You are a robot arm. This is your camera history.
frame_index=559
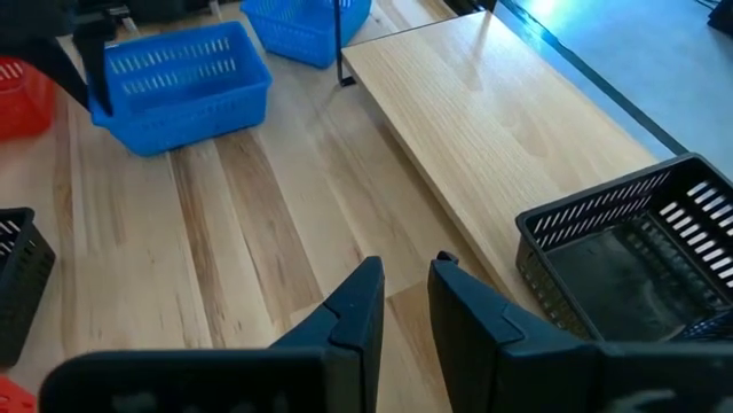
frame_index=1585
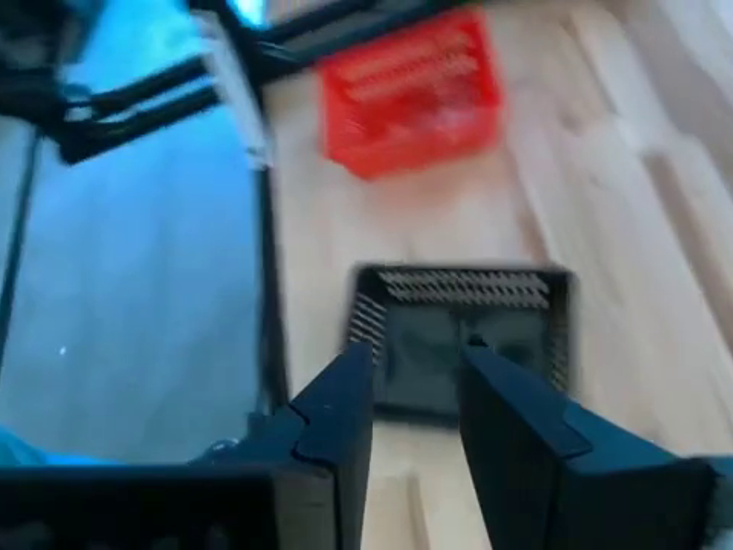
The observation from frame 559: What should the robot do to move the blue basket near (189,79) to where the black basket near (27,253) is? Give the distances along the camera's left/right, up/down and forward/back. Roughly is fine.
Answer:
0.04 meters left, 0.18 meters down, 0.16 meters back
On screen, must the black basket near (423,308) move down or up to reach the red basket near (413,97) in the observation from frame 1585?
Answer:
Up
